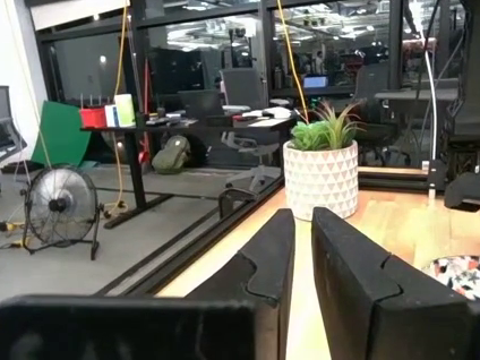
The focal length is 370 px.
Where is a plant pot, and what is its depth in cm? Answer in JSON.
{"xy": [320, 172], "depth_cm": 60.8}
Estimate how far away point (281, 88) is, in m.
3.535
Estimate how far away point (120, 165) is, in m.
3.426
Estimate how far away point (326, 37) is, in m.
3.502
